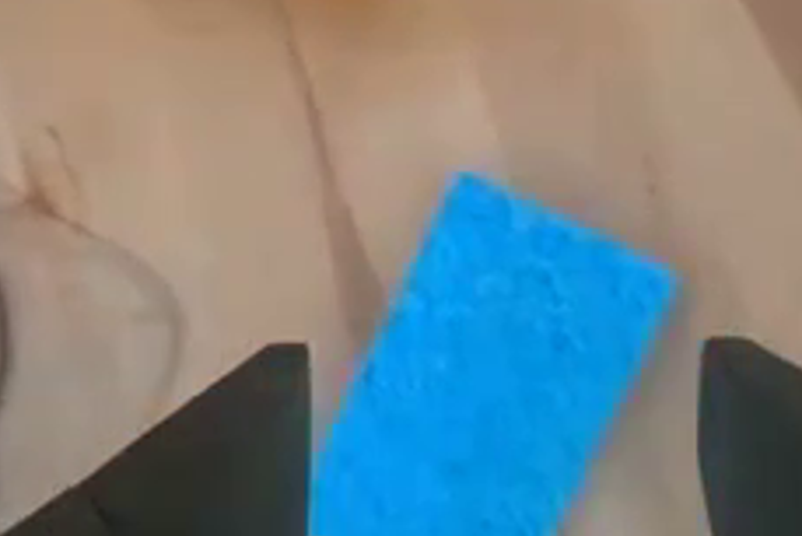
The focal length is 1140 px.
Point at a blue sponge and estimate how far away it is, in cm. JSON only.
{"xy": [495, 397], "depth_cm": 28.8}
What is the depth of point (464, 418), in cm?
28.9
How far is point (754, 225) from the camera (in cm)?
29.2
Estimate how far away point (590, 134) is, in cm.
30.4
